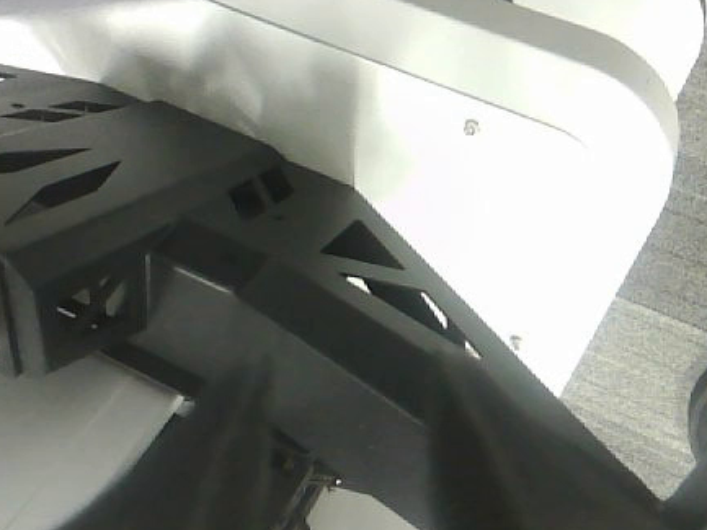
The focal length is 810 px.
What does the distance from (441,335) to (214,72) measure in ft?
0.713

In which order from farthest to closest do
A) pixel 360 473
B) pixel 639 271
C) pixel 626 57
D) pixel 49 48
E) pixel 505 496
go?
pixel 639 271, pixel 49 48, pixel 626 57, pixel 360 473, pixel 505 496

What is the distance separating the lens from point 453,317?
0.373m

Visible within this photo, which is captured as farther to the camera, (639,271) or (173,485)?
(639,271)

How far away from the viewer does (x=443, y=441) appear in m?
0.109

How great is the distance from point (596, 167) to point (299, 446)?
0.677 feet

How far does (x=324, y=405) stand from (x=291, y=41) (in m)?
0.205

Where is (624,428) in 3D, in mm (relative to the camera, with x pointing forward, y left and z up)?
(1397, -450, -269)

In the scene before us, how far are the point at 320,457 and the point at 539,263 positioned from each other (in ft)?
0.586

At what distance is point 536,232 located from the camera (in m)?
0.463

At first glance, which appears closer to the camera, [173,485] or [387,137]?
[173,485]

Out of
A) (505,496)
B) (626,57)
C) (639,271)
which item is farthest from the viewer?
(639,271)

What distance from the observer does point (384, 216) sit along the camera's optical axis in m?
0.497

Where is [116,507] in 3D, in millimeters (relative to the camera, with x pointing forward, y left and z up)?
(79, 22, -23)

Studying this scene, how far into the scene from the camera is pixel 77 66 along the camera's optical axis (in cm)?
51.4

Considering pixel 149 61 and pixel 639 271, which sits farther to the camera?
pixel 639 271

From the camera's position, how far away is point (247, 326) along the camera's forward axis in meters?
0.361

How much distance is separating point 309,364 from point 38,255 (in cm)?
12.1

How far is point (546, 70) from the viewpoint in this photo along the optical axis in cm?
42.0

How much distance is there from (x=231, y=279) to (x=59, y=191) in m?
0.081

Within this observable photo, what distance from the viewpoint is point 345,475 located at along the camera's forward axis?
0.381 m

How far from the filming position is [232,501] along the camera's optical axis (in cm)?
9.1

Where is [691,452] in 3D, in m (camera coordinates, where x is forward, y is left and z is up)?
(1.365, -0.545, -0.301)
